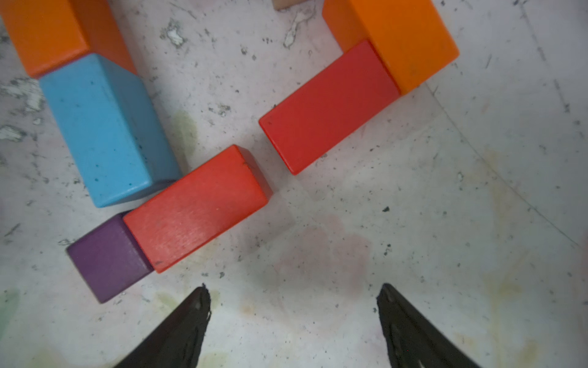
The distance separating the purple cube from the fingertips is 9 centimetres.
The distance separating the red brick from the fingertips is 6 centimetres.
